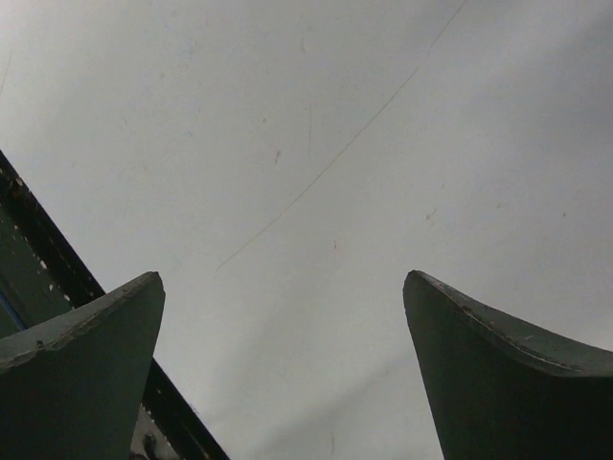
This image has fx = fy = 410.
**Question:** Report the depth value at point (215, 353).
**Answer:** That's 306 mm.

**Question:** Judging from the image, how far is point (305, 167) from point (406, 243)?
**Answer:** 82 mm

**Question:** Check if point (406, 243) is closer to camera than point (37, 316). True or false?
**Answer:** True.

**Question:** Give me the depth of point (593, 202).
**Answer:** Maybe 232 mm.

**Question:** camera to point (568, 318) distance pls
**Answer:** Around 241 mm.

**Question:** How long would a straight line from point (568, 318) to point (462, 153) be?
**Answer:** It comes to 112 mm.

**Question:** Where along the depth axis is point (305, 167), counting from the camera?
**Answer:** Point (305, 167) sits about 274 mm away.

